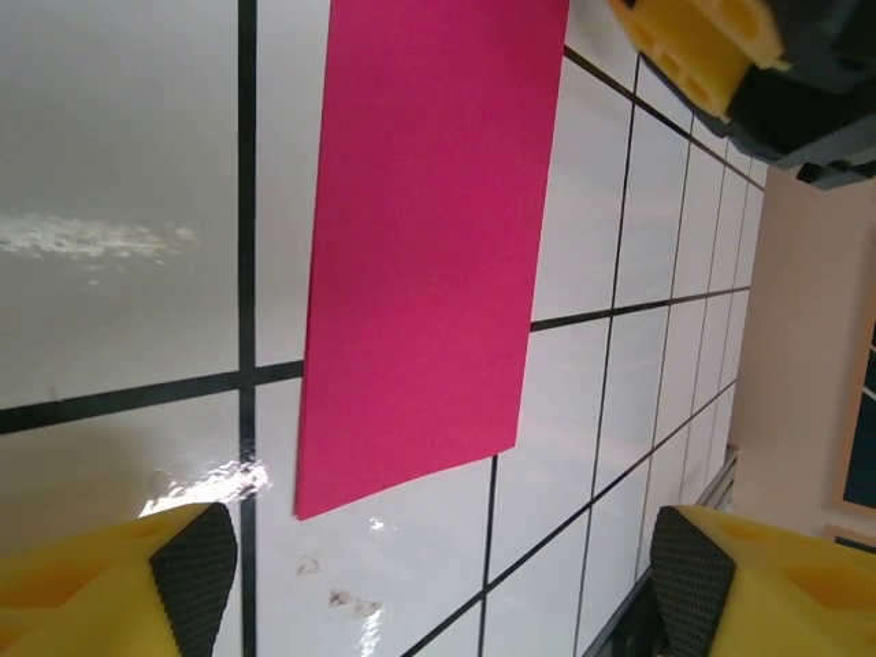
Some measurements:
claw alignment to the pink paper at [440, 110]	Left 0.1 centimeters; up 6.1 centimeters.
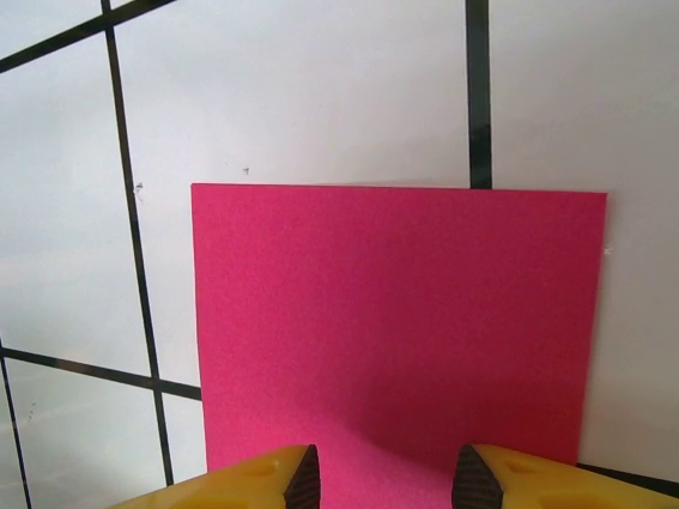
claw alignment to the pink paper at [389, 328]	Left 0.1 centimeters; up 2.4 centimeters.
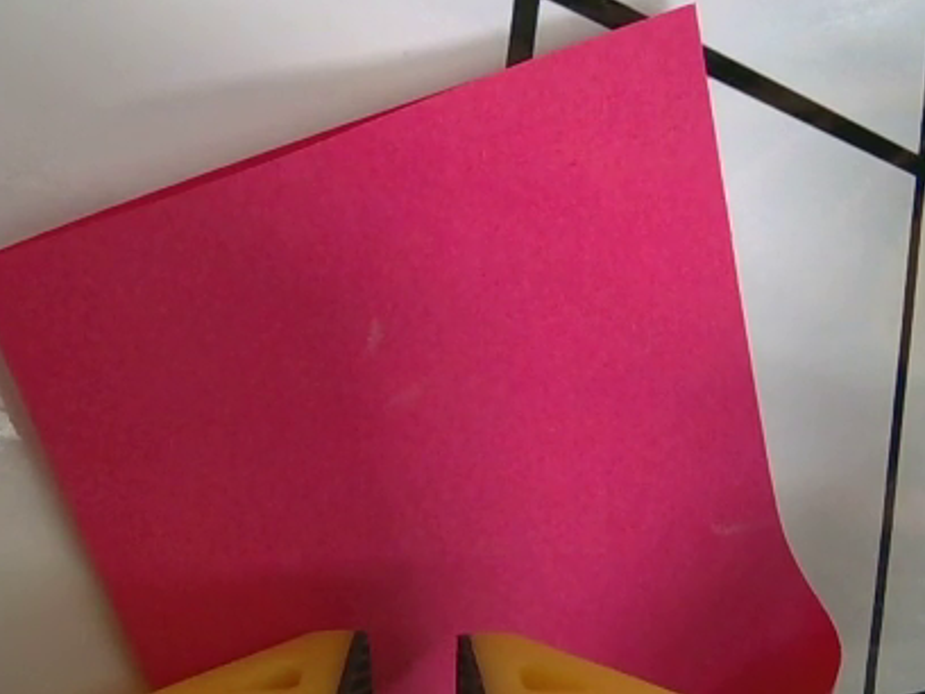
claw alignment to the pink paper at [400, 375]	Left 0.1 centimeters; up 2.8 centimeters.
